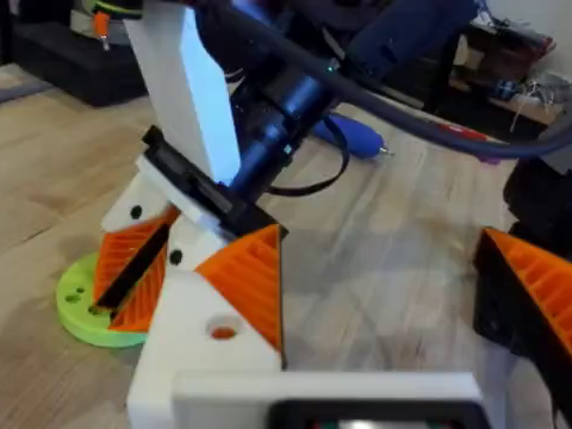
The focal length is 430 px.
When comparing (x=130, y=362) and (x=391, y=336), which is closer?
(x=130, y=362)

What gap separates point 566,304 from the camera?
12.9 cm

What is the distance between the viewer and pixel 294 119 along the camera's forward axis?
0.283 m

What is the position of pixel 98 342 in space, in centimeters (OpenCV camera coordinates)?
(-13.2, 9.0, 30.2)

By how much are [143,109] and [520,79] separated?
183.5cm

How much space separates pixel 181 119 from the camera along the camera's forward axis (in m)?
0.233

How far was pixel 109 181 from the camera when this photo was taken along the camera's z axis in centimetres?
46.5

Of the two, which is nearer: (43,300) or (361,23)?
(361,23)

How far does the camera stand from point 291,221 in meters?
0.486

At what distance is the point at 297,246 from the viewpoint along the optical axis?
17.84 inches

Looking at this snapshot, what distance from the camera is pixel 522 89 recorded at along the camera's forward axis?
1.926m

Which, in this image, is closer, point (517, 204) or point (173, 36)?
point (173, 36)

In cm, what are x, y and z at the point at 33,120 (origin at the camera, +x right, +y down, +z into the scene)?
(-30.9, -11.5, 52.7)

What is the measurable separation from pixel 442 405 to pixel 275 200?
435mm

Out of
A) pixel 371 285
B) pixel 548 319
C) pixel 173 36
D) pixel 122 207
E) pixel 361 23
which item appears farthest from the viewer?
pixel 371 285

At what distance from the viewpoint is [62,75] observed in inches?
23.16

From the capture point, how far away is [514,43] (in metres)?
1.865

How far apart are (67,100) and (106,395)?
0.452 m

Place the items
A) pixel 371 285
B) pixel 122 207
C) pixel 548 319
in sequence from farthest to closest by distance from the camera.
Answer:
pixel 371 285 > pixel 122 207 > pixel 548 319

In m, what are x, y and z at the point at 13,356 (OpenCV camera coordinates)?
(-0.181, 0.095, 0.284)

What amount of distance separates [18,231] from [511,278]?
38.4 cm

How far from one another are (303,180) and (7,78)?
43.7cm

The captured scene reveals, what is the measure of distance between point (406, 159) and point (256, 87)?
474mm
